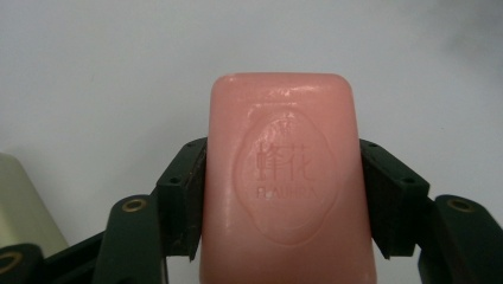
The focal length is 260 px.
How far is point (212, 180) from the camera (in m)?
0.08
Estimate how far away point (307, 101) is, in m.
0.08
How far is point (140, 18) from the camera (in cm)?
21.7
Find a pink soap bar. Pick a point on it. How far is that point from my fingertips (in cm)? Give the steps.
Where the fingertips would meet: at (273, 159), depth ≈ 11.4 cm
Pink soap bar: at (287, 228), depth ≈ 7.1 cm
Forward = object depth - fingertip depth = 7.1 - 11.4 = -4.3 cm
Right of the fingertips ≈ 0.0 cm
Down from the fingertips ≈ 1.7 cm
Total distance = √(forward² + right² + down²) = √((-4.3)² + 0.0² + 1.7²) = 4.6 cm
